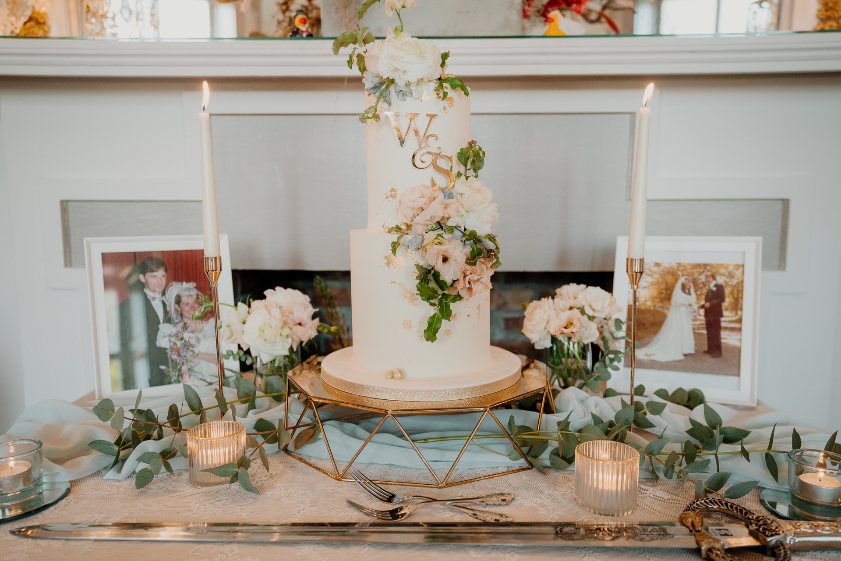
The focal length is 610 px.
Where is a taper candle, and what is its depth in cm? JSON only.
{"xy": [209, 182], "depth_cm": 88.1}
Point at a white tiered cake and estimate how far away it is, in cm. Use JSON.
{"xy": [398, 271], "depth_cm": 86.9}
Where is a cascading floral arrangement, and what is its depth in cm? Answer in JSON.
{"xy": [449, 239], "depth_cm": 79.8}
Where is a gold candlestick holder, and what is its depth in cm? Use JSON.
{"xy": [634, 279], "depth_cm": 87.2}
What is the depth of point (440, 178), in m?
0.871
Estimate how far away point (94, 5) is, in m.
1.268
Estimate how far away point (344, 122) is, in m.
1.286
